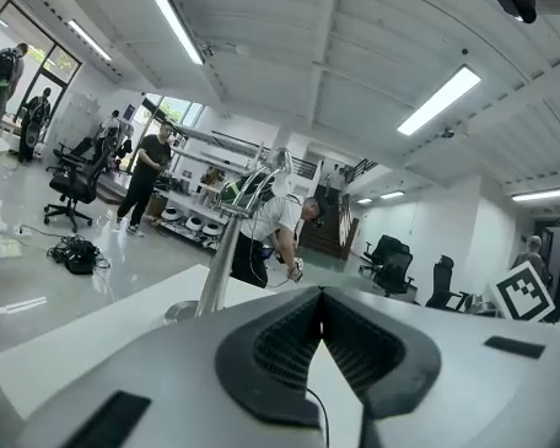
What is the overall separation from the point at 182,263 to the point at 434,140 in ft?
13.117

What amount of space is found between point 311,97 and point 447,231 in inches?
136.71

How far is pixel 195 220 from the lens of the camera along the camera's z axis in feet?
10.198

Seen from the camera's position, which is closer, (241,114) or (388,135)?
(388,135)

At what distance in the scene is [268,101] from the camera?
118.25 inches

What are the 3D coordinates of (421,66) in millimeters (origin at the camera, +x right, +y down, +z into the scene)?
(1364, -1573, 1100)

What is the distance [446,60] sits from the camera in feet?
2.865

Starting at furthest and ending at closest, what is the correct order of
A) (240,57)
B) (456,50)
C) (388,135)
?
(388,135)
(240,57)
(456,50)

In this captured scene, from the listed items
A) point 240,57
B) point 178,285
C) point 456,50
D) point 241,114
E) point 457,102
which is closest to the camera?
point 178,285

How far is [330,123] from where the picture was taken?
2.940m

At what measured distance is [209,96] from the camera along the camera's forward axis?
10.961 ft

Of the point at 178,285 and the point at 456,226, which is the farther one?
the point at 456,226

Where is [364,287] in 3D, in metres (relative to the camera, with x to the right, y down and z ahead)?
(1.536, 1.252, 3.211)

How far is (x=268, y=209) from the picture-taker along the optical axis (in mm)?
1313

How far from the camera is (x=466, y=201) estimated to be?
2.326 metres

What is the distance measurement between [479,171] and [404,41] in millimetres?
2825

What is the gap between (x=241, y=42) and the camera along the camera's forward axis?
5.776ft

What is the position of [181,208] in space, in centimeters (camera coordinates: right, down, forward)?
(-182.6, -25.7, 332.4)

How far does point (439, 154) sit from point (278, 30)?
3.106m

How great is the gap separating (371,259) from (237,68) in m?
4.686

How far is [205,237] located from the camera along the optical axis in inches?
114.91

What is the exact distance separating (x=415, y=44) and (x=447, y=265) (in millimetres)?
2721

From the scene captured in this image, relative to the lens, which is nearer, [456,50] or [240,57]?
[456,50]
